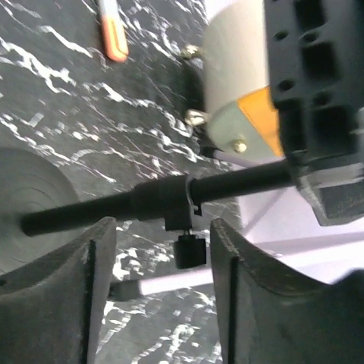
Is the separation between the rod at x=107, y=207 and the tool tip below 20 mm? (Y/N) N.
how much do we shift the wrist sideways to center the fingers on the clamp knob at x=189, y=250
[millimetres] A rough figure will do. Right by 12 mm.
